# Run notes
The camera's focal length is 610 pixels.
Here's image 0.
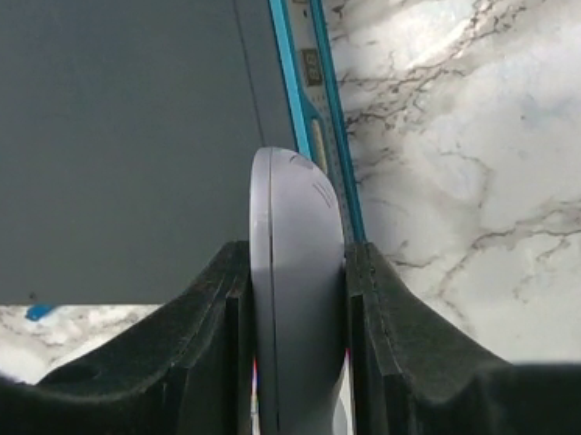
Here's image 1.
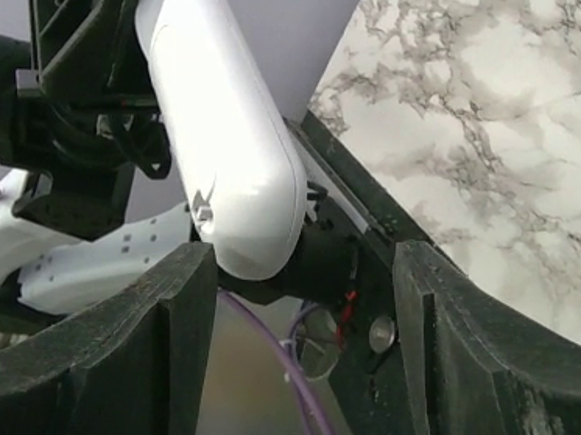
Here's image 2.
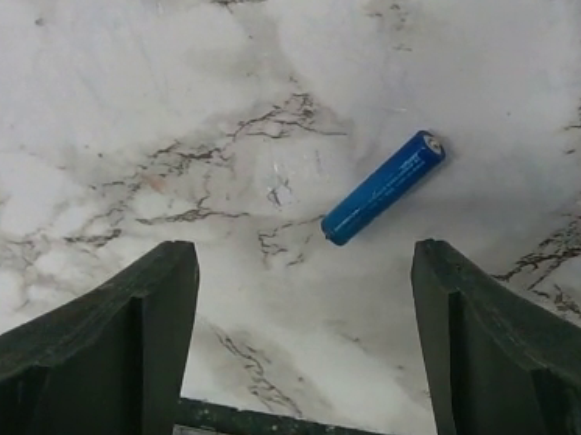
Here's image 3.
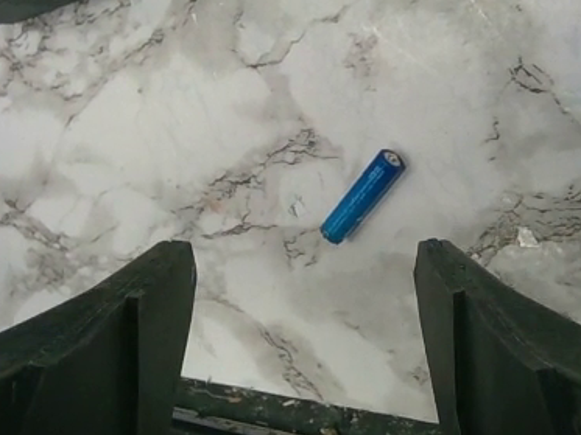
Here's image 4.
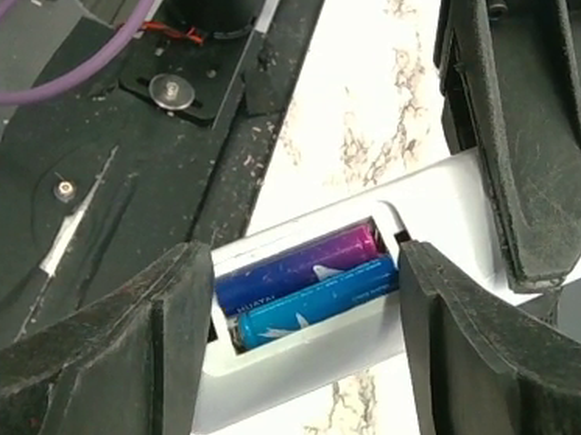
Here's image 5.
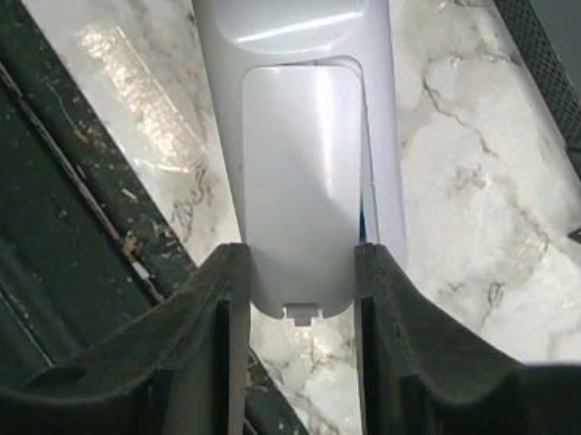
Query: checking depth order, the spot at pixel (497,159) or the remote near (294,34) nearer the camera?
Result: the remote near (294,34)
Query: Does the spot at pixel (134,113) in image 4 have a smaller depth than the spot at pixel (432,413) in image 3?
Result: nope
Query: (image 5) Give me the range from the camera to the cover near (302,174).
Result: 144mm
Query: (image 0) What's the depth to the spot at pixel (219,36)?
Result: 251mm
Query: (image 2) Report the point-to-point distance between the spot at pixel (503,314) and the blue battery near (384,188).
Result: 77mm
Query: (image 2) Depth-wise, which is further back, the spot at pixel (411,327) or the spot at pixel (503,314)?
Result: the spot at pixel (411,327)
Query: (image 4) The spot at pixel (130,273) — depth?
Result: 358mm
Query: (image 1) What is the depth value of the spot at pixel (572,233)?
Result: 352mm
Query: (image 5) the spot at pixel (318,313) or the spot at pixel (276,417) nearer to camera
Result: the spot at pixel (318,313)
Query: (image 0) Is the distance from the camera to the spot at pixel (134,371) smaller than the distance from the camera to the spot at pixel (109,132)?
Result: yep
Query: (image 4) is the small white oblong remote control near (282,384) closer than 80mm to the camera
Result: nope
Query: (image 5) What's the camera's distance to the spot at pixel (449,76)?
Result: 296mm
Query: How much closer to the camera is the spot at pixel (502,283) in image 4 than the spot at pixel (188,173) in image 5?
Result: 162mm
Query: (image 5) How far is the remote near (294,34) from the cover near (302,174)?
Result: 32mm
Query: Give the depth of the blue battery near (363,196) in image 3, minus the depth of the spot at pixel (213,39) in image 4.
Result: -231mm
